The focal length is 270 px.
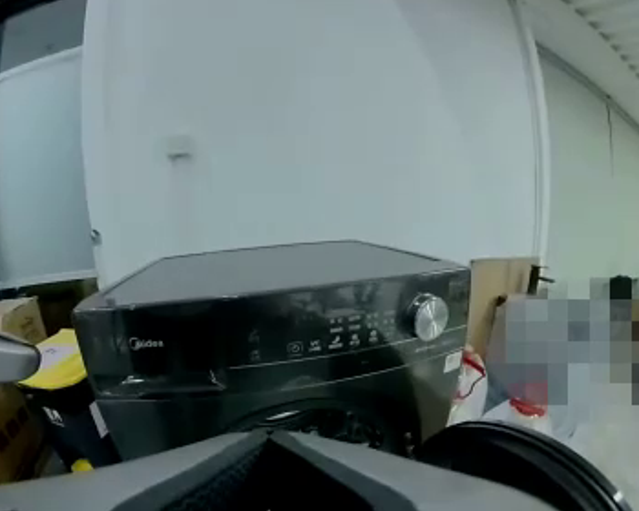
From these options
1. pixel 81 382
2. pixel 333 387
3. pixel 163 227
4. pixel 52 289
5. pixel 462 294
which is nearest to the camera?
pixel 333 387

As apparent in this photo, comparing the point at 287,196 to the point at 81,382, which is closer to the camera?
the point at 81,382

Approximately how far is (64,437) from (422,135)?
197.5 cm

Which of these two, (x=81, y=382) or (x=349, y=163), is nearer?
(x=81, y=382)

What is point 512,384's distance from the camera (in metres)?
1.351

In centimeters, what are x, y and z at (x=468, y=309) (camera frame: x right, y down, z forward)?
(25.1, 8.3, 44.2)

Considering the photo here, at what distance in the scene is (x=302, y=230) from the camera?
113.3 cm

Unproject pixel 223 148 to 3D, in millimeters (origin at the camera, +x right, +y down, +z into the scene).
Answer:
(-351, -416, 999)

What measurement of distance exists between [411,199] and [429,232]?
0.188 metres

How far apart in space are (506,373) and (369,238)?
1156mm

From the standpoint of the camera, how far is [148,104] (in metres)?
0.888

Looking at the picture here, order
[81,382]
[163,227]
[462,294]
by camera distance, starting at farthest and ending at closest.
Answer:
[163,227] > [81,382] > [462,294]

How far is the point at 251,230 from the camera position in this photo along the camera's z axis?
1.067 meters

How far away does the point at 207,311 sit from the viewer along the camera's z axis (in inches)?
12.09

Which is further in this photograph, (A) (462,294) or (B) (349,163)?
(B) (349,163)

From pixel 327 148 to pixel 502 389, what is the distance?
63.72 inches

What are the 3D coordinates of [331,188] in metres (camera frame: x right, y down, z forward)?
(0.051, -0.274, 1.153)

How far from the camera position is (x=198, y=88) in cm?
94.1

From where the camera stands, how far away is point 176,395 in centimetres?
30.3

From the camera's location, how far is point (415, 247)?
1.323 m

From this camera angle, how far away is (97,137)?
817 mm

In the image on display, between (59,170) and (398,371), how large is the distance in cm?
166.7

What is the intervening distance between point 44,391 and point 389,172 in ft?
5.100
